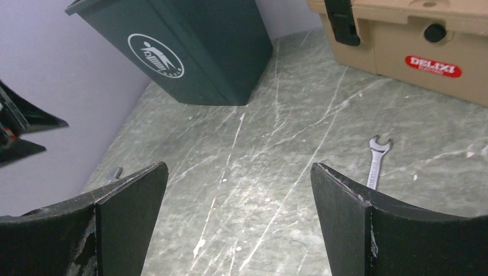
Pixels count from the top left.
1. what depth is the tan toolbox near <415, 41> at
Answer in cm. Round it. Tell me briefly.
Estimated at 35cm.
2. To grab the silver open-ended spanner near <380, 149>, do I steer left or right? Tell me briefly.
The silver open-ended spanner near <380, 149>? right.
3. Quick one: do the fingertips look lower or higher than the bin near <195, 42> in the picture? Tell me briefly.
The fingertips are lower in the picture.
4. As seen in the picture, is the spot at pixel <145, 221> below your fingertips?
Yes.
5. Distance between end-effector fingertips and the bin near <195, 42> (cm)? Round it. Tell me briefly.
Around 38cm to the bin near <195, 42>.
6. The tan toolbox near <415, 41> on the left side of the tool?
No
